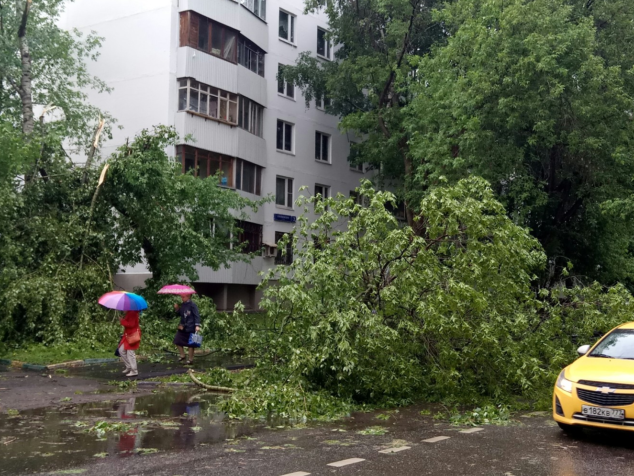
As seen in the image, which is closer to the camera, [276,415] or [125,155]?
[276,415]

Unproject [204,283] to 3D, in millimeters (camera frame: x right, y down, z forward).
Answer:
(-4972, 2013, 33457)

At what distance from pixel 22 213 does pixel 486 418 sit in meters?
13.8

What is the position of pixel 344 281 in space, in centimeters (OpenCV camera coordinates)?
(44, 70, 1216)

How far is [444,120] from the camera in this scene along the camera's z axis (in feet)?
87.8

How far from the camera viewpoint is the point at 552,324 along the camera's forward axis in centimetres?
1329

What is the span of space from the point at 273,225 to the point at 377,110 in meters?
7.76

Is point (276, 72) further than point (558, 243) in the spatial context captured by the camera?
Yes

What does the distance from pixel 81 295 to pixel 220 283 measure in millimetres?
14249

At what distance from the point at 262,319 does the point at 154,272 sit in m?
8.89

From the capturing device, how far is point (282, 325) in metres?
12.5

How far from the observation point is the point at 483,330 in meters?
11.8

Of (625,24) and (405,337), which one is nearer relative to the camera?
(405,337)

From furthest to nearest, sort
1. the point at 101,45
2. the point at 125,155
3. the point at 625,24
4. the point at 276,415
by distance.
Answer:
the point at 101,45
the point at 625,24
the point at 125,155
the point at 276,415

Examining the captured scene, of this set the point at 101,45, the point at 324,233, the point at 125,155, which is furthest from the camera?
the point at 101,45

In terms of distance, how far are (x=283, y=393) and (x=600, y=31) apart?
73.7 feet

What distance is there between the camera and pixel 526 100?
23662mm

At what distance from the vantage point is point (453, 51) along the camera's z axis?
26225 mm

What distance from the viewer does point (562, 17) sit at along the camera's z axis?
24.1 m

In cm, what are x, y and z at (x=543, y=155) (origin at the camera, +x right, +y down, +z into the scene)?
(789, -288, 2623)

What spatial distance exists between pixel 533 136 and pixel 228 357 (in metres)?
12.0

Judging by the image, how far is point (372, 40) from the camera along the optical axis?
3395 cm

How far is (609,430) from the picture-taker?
8.82 m
